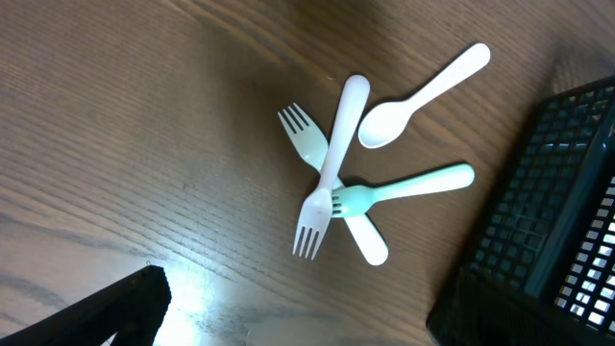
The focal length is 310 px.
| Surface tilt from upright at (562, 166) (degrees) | 9 deg |
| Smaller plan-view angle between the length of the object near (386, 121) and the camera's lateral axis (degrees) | 37 deg |
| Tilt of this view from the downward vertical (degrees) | 12 deg |
